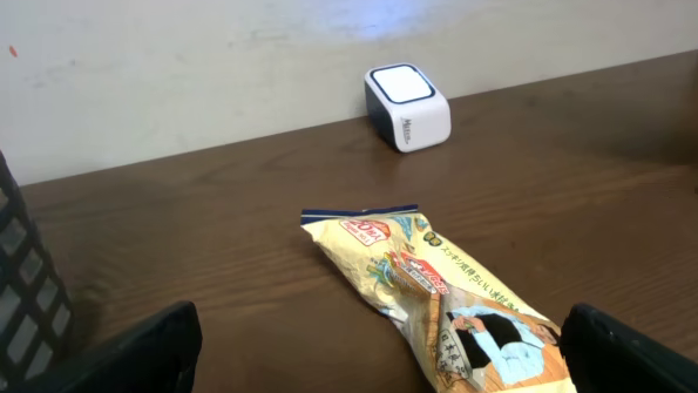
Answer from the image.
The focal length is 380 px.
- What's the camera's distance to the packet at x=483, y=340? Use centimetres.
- 20.3 cm
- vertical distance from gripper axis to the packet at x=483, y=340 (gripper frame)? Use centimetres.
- Down 9.0 cm
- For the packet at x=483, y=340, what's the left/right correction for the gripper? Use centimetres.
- Right 5.7 cm
